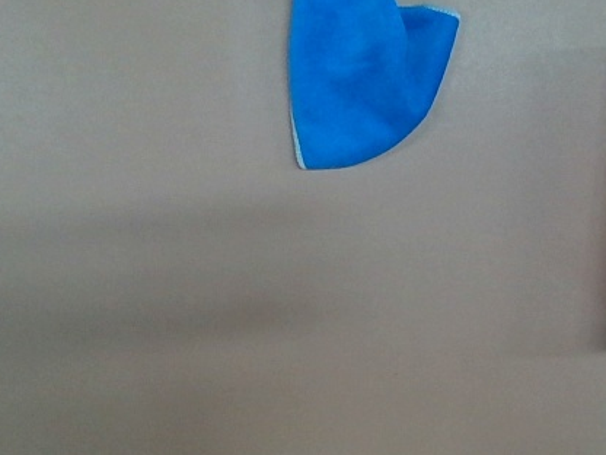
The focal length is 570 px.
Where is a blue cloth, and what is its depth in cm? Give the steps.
Location: (366, 56)
Opposite edges: (289, 52), (450, 52)
Size in pixels = 450 - 289 = 161 px
True size ≈ 16.0 cm
Depth = focal length · true size / size in pixels = 570 · 16.0 / 161 = 56.6 cm
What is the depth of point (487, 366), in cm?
66.5
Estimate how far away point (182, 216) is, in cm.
61.3
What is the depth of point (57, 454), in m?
0.699
